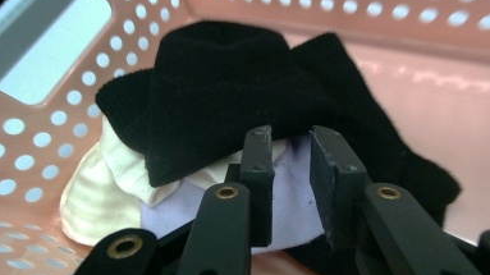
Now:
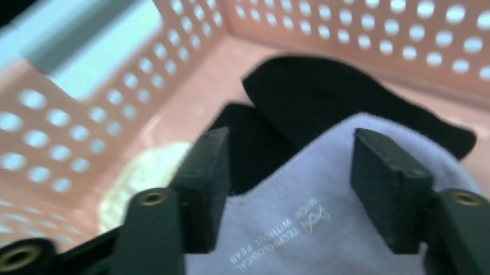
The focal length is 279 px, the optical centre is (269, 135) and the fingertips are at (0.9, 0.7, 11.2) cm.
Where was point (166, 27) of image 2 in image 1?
[119, 17]
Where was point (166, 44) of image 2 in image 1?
[122, 35]
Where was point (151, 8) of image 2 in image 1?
out of view
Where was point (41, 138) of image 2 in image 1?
[2, 150]
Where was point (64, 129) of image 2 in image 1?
[24, 138]
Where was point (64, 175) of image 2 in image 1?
[33, 184]
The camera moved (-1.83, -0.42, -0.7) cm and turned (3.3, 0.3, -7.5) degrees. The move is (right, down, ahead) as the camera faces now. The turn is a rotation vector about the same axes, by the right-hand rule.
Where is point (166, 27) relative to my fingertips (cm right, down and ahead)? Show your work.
Match in image 1: (119, 17)
Lens distortion: small
With the camera's turn undone = (119, 17) rotated by (-3.3, -0.3, 7.5) degrees = (136, 17)
Parallax in x = 136 - 166 = -30 px
Pixels from centre = 136 - 269 = -133 px
Depth = (focal length * move right - pixels from centre * move ahead) / parallax = (279 * (-1.83) - (-133) * (-0.7)) / (-30) = (-510.57 - 93.1) / (-30) = -603.67 / (-30) = 20.1 cm
Right of the camera = (x - centre x) * depth / focal length = (166 - 269) * 20.1 / 279 = -7.4 cm
Down from the camera = (y - centre y) * depth / focal length = (27 - 135) * 20.1 / 279 = -7.8 cm
Offset = (right, down, depth) - fingertips = (-7.4, -7.8, 20.1) - (0.9, 0.7, 11.2) = (-8.3, -8.5, 8.9) cm
Between the fingers? no
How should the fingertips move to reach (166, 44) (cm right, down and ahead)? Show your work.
Match in image 1: (122, 35)
Lens distortion: small
With the camera's turn undone = (122, 35) rotated by (-3.3, -0.3, 7.5) degrees = (136, 35)
Parallax in x = 136 - 166 = -30 px
Pixels from centre = 136 - 269 = -133 px
Depth = (focal length * move right - pixels from centre * move ahead) / parallax = (279 * (-1.83) - (-133) * (-0.7)) / (-30) = (-510.57 - 93.1) / (-30) = -603.67 / (-30) = 20.1 cm
Right of the camera = (x - centre x) * depth / focal length = (166 - 269) * 20.1 / 279 = -7.4 cm
Down from the camera = (y - centre y) * depth / focal length = (44 - 135) * 20.1 / 279 = -6.6 cm
Offset = (right, down, depth) - fingertips = (-7.4, -6.6, 20.1) - (0.9, 0.7, 11.2) = (-8.3, -7.3, 8.9) cm
Between the fingers? no
